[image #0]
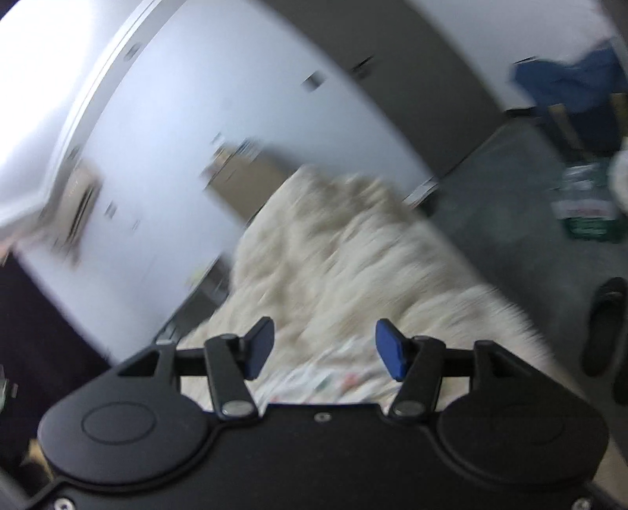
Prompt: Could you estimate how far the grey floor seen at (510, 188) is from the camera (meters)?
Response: 1.251 metres.

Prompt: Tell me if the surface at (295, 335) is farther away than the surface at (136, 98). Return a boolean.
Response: False

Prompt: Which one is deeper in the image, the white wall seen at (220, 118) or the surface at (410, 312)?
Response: The white wall seen at (220, 118).

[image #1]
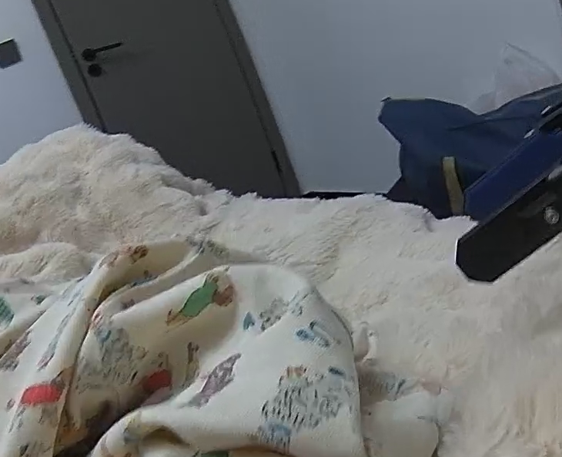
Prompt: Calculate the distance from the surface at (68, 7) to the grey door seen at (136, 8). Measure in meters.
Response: 0.266 metres.

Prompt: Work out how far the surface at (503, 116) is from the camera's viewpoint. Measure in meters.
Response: 1.353 metres.

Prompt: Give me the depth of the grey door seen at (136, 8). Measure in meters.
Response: 2.095 metres.

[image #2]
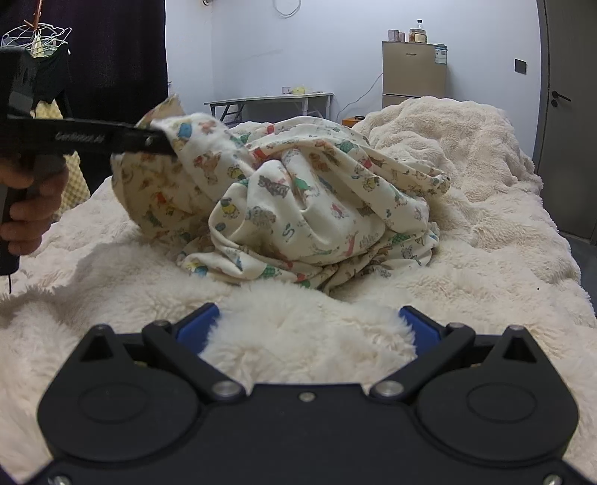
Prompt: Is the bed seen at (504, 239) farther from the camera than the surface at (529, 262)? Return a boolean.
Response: True

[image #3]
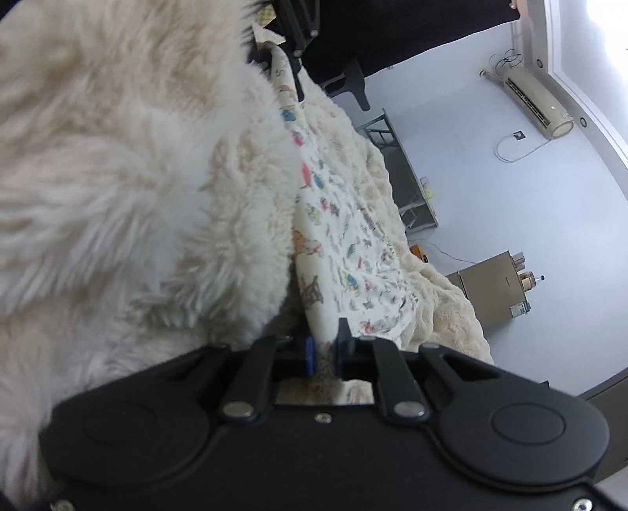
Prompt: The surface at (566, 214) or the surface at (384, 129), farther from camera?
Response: The surface at (384, 129).

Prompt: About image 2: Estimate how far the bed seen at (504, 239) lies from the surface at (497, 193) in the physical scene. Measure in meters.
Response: 0.196 metres.

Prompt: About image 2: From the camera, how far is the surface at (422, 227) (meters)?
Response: 0.245 metres.

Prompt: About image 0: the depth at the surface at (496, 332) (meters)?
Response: 0.240 metres.

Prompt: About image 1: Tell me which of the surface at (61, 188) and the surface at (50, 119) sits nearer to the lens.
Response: The surface at (61, 188).

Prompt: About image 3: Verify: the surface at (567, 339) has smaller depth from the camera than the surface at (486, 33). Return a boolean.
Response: True

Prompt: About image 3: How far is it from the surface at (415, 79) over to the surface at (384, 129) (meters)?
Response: 0.649 metres.

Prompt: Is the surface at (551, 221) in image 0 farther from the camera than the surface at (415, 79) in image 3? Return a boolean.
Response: False

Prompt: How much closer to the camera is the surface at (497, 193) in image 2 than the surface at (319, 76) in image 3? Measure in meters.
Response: 1.494 metres.

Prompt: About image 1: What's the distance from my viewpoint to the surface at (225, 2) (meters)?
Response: 2.326 metres.

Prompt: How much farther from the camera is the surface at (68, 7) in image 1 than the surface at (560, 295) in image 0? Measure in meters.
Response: 1.225 metres.

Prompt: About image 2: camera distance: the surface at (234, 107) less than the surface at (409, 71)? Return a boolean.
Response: False

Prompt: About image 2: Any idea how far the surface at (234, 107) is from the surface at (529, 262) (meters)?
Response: 2.456 metres.

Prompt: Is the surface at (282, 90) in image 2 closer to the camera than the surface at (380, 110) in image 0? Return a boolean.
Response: False

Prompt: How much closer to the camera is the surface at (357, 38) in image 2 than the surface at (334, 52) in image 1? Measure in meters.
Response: 0.526 metres.

